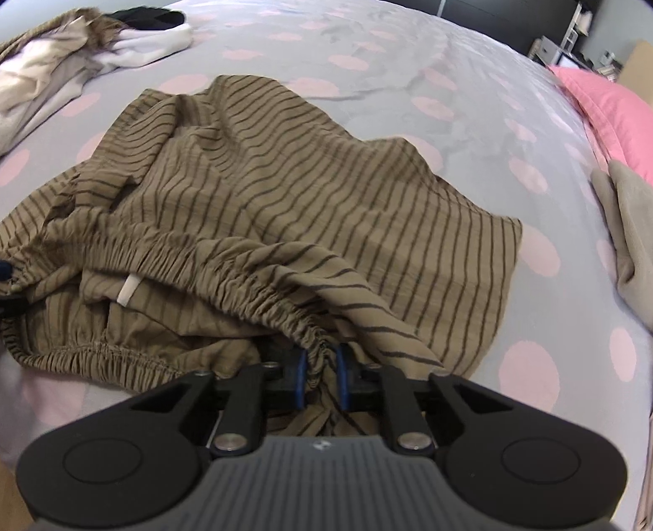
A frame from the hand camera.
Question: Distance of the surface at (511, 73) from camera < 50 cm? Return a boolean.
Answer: false

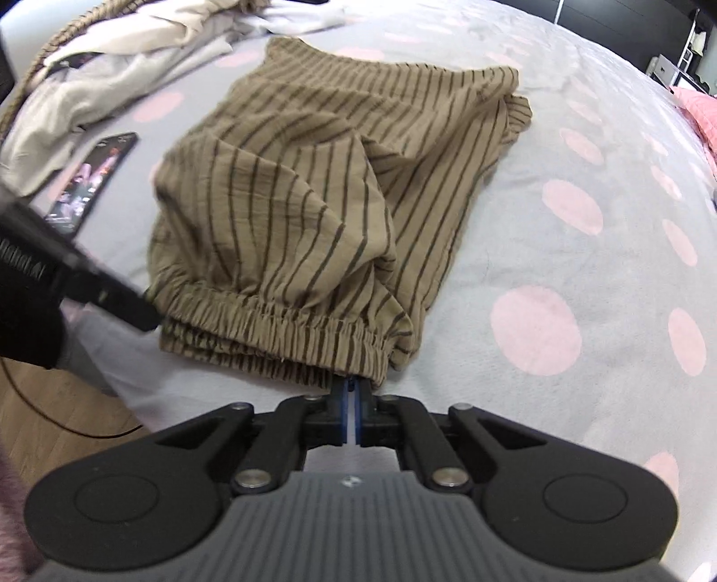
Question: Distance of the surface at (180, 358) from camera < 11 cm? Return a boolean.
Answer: false

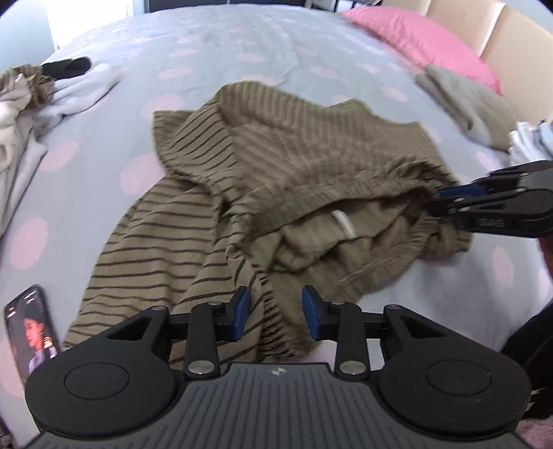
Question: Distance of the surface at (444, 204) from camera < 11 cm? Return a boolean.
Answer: false

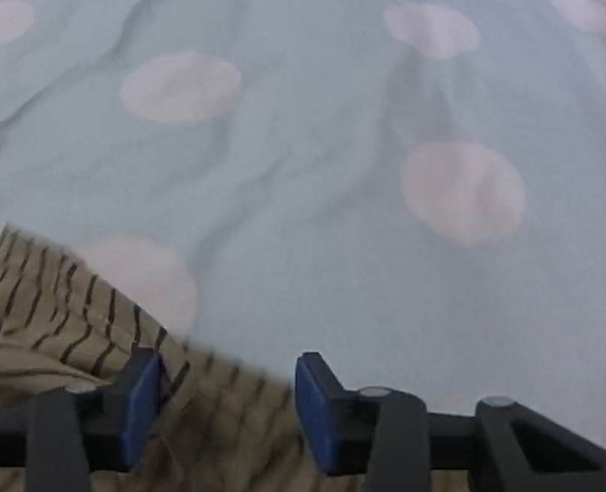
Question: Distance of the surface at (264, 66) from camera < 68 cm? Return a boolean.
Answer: true

